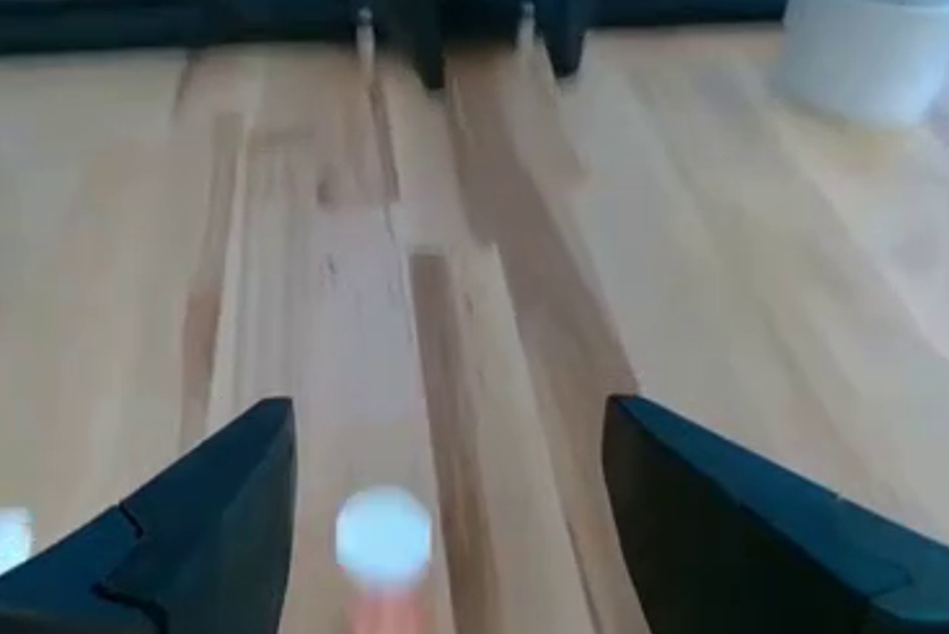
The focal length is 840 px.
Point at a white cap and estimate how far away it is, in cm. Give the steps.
Location: (381, 534)
Edges: (337, 538), (430, 538)
Size in pixels = 430 - 337 = 93 px
True size ≈ 2.5 cm
Distance = focal length * true size / size in pixels = 840 * 2.5 / 93 = 22.6 cm
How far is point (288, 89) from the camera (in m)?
0.527
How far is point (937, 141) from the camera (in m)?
0.472
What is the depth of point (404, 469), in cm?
31.4
